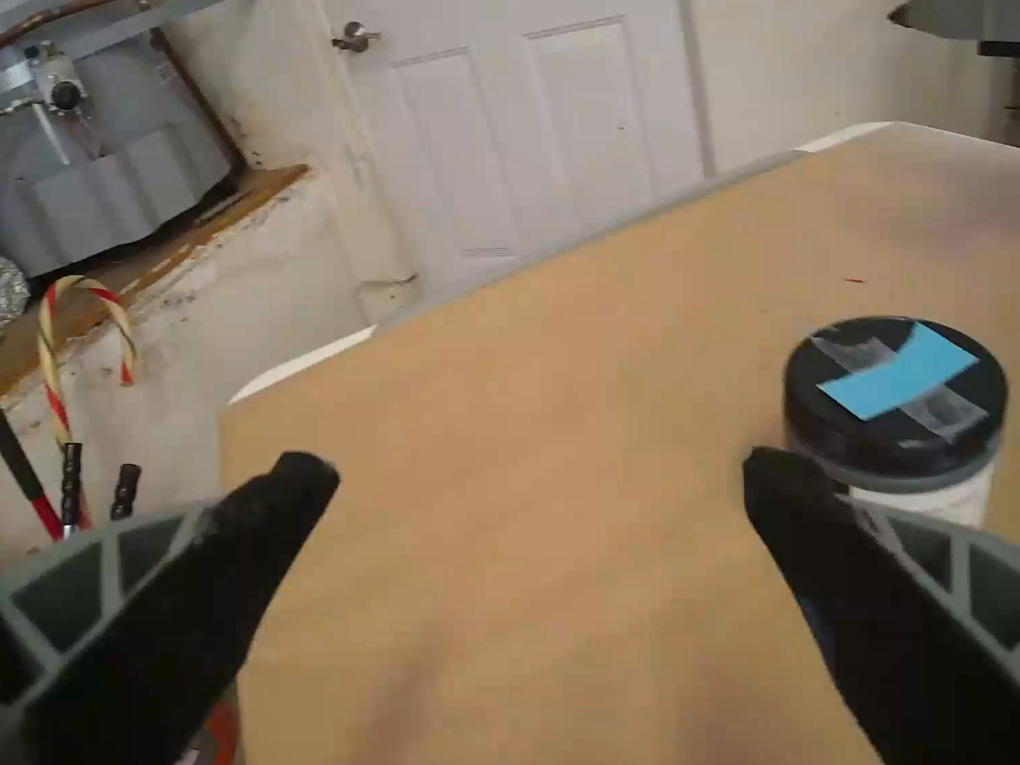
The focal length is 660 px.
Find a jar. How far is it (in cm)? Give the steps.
Position in the image: (895, 422)
Endpoints: (782, 384), (1002, 435)
Size in pixels = sqrt((1002 - 782)^2 + (435 - 384)^2) = 226 px
Actual size ≈ 6.8 cm
Depth = focal length * actual size / size in pixels = 660 * 6.8 / 226 = 19.9 cm
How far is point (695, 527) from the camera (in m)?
0.28
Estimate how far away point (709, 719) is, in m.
0.21
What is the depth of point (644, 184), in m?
1.44
